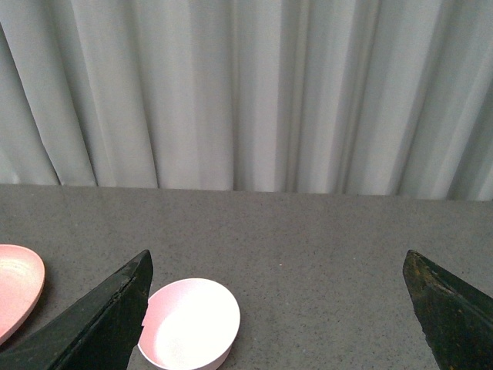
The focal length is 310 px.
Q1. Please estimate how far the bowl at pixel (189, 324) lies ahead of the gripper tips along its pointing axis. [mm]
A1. 188 mm.

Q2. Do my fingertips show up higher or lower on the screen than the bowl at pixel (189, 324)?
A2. Higher.

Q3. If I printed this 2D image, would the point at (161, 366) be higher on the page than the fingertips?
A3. No.

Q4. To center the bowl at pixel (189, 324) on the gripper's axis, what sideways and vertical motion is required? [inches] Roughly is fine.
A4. Left by 3 in, down by 12 in.

